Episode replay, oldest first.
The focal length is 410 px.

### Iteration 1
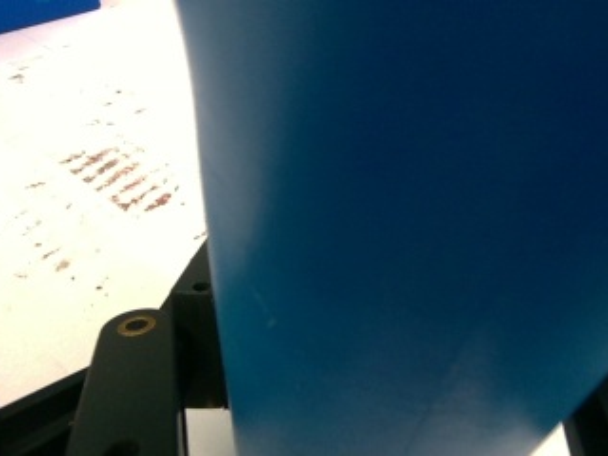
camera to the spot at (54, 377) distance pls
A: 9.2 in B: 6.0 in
B
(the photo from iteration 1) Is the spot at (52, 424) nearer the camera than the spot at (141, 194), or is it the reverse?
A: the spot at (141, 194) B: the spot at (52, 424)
B
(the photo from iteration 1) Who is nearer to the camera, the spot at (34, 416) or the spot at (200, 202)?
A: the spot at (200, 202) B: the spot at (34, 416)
B

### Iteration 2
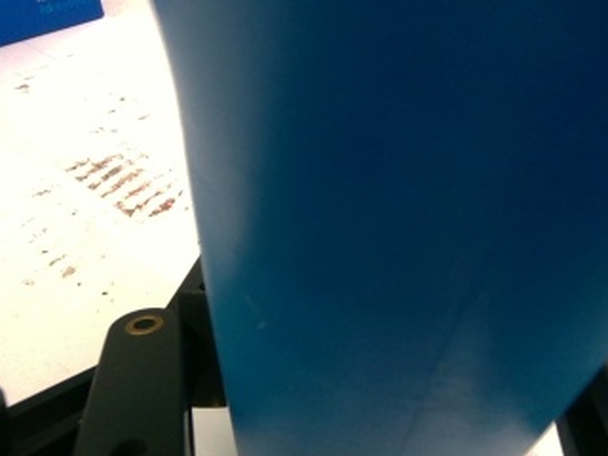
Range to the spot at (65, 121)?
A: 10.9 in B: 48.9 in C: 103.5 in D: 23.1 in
A
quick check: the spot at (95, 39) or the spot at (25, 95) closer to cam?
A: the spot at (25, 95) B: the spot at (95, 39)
A
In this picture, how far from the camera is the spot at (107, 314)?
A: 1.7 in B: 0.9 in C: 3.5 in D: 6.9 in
D
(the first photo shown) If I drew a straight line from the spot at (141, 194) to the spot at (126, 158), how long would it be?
1.4 in
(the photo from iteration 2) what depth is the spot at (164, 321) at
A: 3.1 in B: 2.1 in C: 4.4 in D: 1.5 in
A
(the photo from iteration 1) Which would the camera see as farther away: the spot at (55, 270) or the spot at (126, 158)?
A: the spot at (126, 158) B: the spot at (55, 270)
A
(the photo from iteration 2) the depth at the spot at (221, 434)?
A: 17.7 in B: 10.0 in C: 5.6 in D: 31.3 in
C
